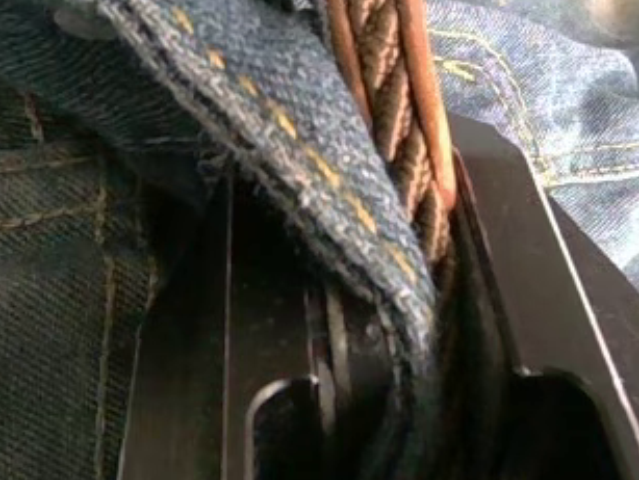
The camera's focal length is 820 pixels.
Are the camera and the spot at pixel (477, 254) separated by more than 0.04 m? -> yes
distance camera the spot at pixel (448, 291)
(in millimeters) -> about 67 mm
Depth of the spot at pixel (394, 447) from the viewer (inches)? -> about 2.6 in
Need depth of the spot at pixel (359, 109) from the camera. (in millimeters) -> about 67 mm
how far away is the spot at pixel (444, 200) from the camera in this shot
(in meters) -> about 0.069 m
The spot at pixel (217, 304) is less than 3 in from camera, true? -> yes
